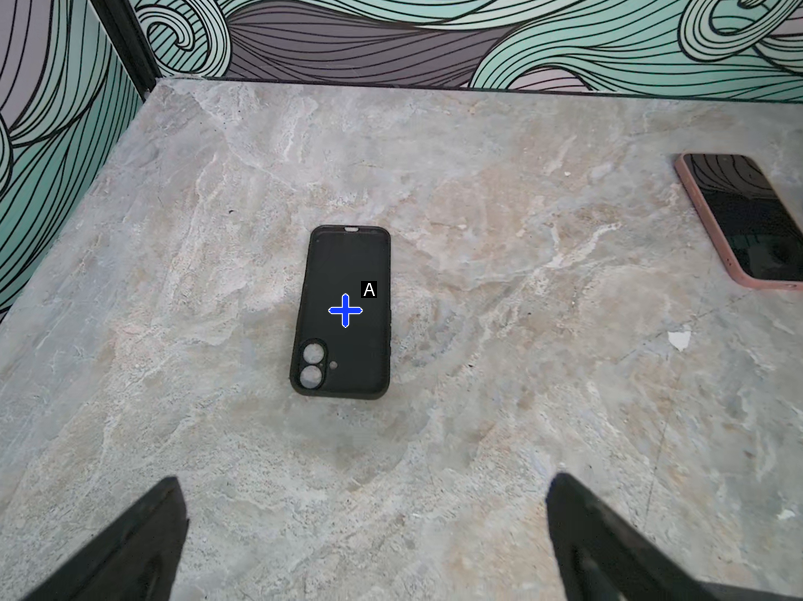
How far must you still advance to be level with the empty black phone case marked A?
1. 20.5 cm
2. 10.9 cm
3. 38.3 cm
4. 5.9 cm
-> 1
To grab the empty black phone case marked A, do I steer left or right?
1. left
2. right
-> 1
